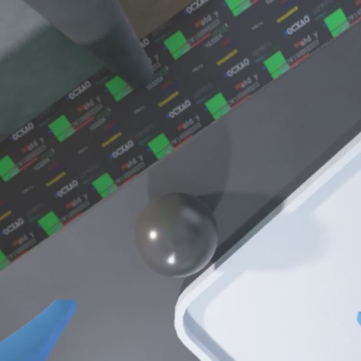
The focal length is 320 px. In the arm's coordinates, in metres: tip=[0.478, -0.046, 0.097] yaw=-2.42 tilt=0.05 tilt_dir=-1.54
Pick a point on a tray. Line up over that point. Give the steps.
Tray: at (332, 255)
Where the gripper would land: (201, 215)
Gap right in the picture ~ 0.126 m
Gap up in the picture ~ -0.047 m
Picture right, in the arm's axes = (cos(yaw), sin(yaw)) = (cos(-2.42), sin(-2.42)) = (-0.751, -0.661)
Picture up, in the arm's axes = (-sin(yaw), cos(yaw)) = (0.661, -0.751)
Move = gap right * picture right + gap up * picture up = 0.126 * (-0.751, -0.661) + (-0.047) * (0.661, -0.751) = (-0.126, -0.048) m
New position = tip + move = (0.478, -0.046) + (-0.126, -0.048) = (0.352, -0.094) m
Distance to move = sqrt((-0.126)**2 + (-0.048)**2) = 0.135 m
Lined up before the move (within 0.02 m)? 0.135 >= 0.02, so no
